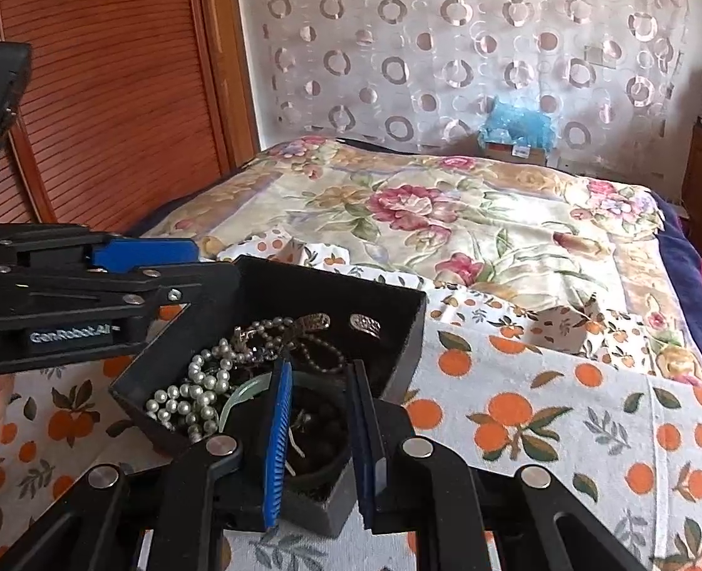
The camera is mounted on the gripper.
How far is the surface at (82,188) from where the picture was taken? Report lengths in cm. About 78.7 cm.
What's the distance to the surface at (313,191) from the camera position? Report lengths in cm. About 114.2 cm.
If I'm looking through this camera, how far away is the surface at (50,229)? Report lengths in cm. About 14.6 cm.
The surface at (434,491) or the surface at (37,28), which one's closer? The surface at (434,491).
